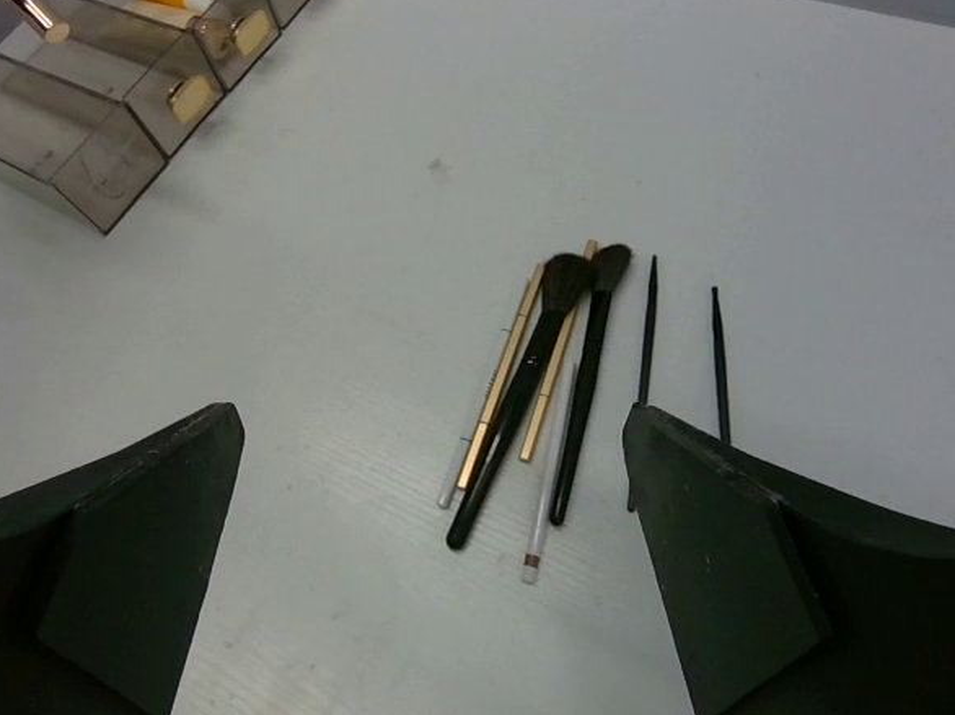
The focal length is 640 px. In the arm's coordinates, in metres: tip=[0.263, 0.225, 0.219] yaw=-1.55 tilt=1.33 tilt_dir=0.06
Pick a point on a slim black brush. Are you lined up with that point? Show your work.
Slim black brush: at (613, 258)
Spot straight below the gripper: (491, 553)
Offset right in the picture ≈ 0.083 m
Offset up in the picture ≈ 0.169 m
Picture right, in the arm's axes = (cos(yaw), sin(yaw)) = (cos(-1.55), sin(-1.55)) = (0.021, -1.000)
Picture up, in the arm's axes = (-sin(yaw), cos(yaw)) = (1.000, 0.021)
Move = offset right * picture right + offset up * picture up = 0.083 * (0.021, -1.000) + 0.169 * (1.000, 0.021) = (0.171, -0.079) m
Target = tip + move = (0.263, 0.225) + (0.171, -0.079) = (0.434, 0.146) m
Distance to move = sqrt(0.171^2 + (-0.079)^2) = 0.188 m
Lined up (within 0.02 m)? 0.188 >= 0.02, so no
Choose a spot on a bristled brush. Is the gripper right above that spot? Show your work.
Bristled brush: at (569, 272)
Spot straight below the gripper: (491, 553)
Offset right in the picture ≈ 0.055 m
Offset up in the picture ≈ 0.160 m
Picture right, in the arm's axes = (cos(yaw), sin(yaw)) = (cos(-1.55), sin(-1.55)) = (0.021, -1.000)
Picture up, in the arm's axes = (-sin(yaw), cos(yaw)) = (1.000, 0.021)
Move = offset right * picture right + offset up * picture up = 0.055 * (0.021, -1.000) + 0.160 * (1.000, 0.021) = (0.161, -0.052) m
Target = tip + move = (0.263, 0.225) + (0.161, -0.052) = (0.424, 0.173) m
Distance to move = sqrt(0.161^2 + (-0.052)^2) = 0.169 m
Lined up (within 0.02 m)? 0.169 >= 0.02, so no
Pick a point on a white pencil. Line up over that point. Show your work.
White pencil: at (558, 419)
Spot straight below the gripper: (491, 553)
Offset right in the picture ≈ 0.040 m
Offset up in the picture ≈ 0.071 m
Picture right, in the arm's axes = (cos(yaw), sin(yaw)) = (cos(-1.55), sin(-1.55)) = (0.021, -1.000)
Picture up, in the arm's axes = (-sin(yaw), cos(yaw)) = (1.000, 0.021)
Move = offset right * picture right + offset up * picture up = 0.040 * (0.021, -1.000) + 0.071 * (1.000, 0.021) = (0.072, -0.039) m
Target = tip + move = (0.263, 0.225) + (0.072, -0.039) = (0.335, 0.186) m
Distance to move = sqrt(0.072^2 + (-0.039)^2) = 0.082 m
Lined up before moving (within 0.02 m)? 0.082 >= 0.02, so no
